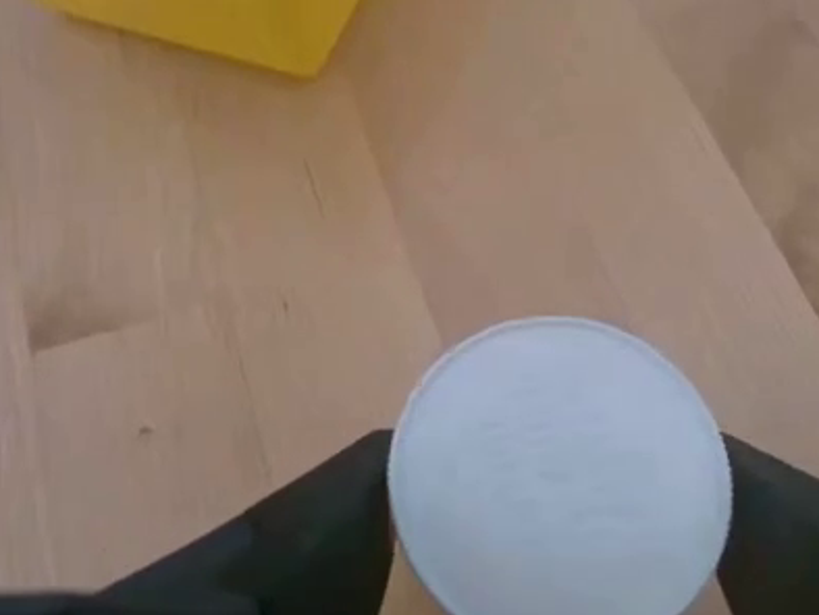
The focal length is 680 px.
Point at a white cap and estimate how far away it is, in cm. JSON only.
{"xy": [560, 478], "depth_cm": 9.7}
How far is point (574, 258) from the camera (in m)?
0.186
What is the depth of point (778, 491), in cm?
8.1
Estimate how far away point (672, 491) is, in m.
0.095
